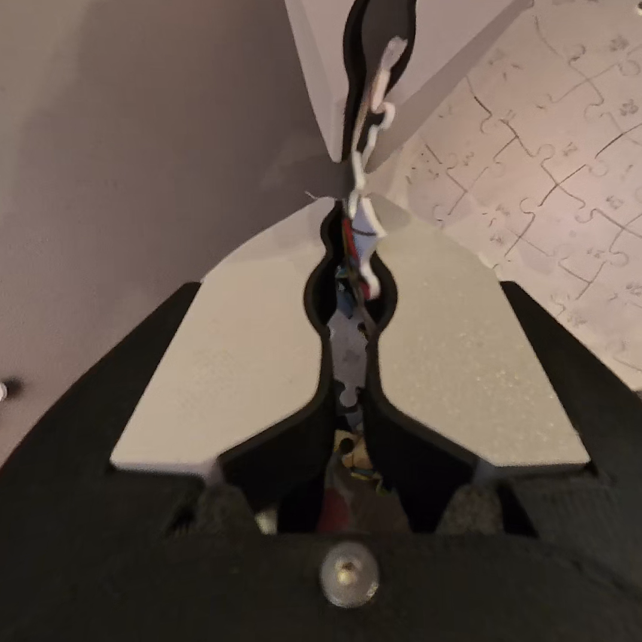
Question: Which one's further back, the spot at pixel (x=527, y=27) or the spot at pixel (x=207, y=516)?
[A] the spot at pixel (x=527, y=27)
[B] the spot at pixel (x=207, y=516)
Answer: A

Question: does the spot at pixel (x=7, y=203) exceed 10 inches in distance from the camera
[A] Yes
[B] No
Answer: B

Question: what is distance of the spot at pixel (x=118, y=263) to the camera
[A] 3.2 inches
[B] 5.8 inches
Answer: B

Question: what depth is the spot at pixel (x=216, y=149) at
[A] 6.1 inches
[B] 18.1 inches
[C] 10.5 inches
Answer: A

